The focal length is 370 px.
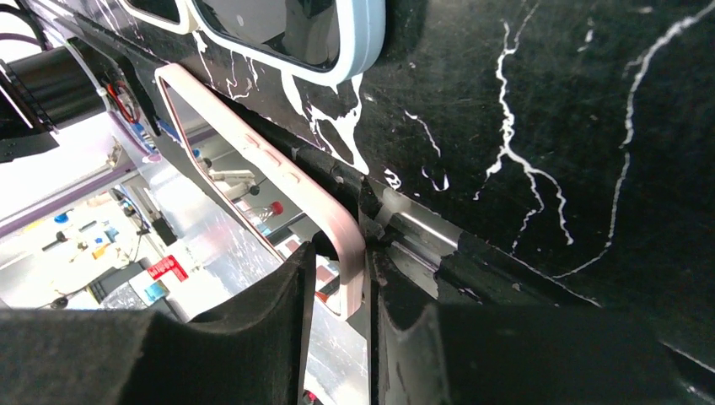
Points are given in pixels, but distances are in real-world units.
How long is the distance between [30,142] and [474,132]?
377 millimetres

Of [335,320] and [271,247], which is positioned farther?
[335,320]

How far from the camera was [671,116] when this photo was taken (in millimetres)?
51

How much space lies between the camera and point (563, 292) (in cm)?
9.1

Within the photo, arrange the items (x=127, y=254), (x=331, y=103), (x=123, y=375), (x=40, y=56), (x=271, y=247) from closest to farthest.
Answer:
(x=123, y=375)
(x=331, y=103)
(x=271, y=247)
(x=40, y=56)
(x=127, y=254)

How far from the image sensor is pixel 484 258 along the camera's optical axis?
0.105m

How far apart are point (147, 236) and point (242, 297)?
130.3 cm

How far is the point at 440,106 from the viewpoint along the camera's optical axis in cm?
8.1

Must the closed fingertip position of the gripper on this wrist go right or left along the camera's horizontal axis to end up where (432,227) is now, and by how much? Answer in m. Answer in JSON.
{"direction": "right", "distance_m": 0.031}

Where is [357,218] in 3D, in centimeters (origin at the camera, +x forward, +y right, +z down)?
(14.5, 0.0, 0.5)

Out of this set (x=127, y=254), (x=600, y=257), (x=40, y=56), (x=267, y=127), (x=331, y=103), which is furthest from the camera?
(x=127, y=254)

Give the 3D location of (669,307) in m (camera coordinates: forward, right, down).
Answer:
(0.068, 0.058, 0.019)

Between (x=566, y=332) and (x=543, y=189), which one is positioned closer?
(x=566, y=332)

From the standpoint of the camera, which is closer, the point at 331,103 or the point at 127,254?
the point at 331,103

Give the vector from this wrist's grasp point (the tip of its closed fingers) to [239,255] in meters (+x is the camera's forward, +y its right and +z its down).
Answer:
(0.232, -0.116, 0.033)

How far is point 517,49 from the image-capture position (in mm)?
62

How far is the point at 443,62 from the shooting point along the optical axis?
7.4 centimetres

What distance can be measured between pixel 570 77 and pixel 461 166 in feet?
0.103

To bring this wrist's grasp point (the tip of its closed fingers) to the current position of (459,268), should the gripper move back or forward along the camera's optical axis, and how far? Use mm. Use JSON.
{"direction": "back", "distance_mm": 33}

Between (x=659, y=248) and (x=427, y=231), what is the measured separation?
6.2 centimetres

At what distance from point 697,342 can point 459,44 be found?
0.235 ft

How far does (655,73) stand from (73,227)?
141.6 cm

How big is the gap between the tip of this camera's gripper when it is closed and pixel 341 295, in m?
0.019

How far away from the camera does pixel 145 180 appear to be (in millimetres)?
658

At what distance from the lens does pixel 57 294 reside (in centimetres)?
113.1

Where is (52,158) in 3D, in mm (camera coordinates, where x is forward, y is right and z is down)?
(611, -516, -81)

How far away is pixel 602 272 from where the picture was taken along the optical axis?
0.074m
